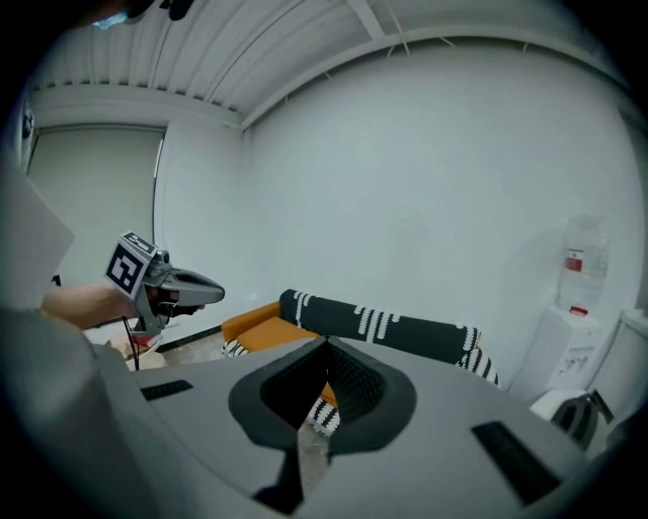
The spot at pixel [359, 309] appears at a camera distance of 101.1cm.
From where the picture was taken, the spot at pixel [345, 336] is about 100.5cm away.
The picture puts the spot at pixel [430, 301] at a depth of 76.6cm.
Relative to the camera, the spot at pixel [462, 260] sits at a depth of 65.0cm.
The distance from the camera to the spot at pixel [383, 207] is 86.7cm.
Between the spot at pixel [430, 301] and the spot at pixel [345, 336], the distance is 60.0cm.
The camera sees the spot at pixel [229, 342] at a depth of 95.1cm.
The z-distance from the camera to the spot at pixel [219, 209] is 154.4cm.
